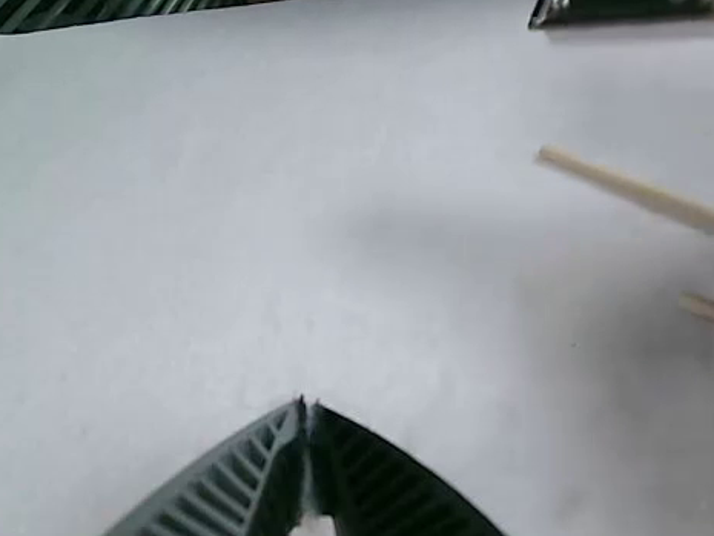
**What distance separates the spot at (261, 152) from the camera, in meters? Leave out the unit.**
0.349

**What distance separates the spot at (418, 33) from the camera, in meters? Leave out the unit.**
0.394

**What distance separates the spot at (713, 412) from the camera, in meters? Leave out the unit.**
0.210

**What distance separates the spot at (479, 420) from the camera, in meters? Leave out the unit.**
0.224

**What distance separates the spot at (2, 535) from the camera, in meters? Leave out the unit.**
0.232

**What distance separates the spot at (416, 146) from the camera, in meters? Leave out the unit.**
0.326

